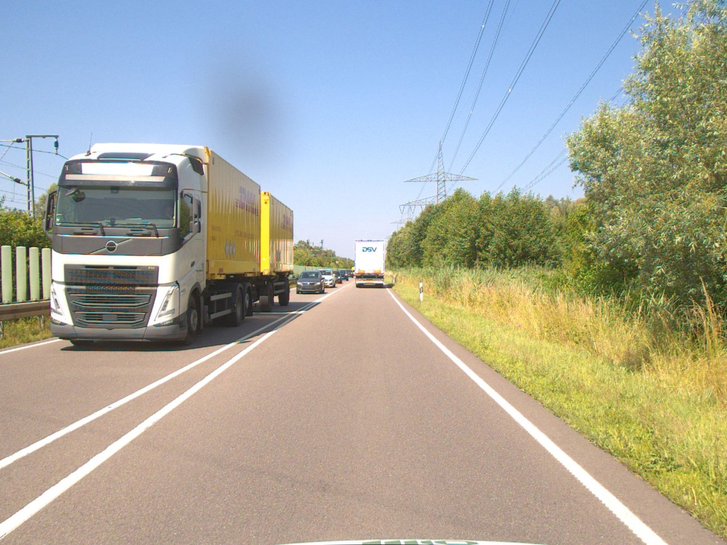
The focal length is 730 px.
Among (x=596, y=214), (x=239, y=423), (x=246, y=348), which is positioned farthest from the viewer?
(x=596, y=214)

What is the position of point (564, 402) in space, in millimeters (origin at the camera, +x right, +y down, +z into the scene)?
(2276, 1408, 8277)

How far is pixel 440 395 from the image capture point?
29.9 ft

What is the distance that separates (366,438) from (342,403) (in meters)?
1.71

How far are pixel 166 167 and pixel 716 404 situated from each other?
11.0 m

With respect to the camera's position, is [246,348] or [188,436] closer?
[188,436]

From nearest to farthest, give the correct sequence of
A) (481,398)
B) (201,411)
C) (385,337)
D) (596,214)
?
(201,411)
(481,398)
(385,337)
(596,214)

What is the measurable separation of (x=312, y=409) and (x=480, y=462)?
276 cm

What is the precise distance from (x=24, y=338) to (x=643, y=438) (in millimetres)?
13402

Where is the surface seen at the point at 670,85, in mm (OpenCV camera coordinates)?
(5821, -3370, 13734)

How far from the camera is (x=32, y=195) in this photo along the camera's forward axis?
3812cm

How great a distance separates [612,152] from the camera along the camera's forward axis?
18.7 metres

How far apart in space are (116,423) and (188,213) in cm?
910

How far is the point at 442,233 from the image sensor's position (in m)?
57.2

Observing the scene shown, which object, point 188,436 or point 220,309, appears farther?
point 220,309

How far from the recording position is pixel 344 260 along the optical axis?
62213mm

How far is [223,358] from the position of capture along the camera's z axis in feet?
42.0

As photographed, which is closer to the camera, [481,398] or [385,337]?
[481,398]

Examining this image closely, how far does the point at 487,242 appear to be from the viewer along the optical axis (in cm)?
4718

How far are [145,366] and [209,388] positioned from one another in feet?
8.70

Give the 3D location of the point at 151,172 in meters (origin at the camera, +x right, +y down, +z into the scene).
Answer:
(-4.23, -1.91, 14.76)

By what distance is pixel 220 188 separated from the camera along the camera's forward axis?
17.0 metres

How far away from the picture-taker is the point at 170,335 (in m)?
14.6
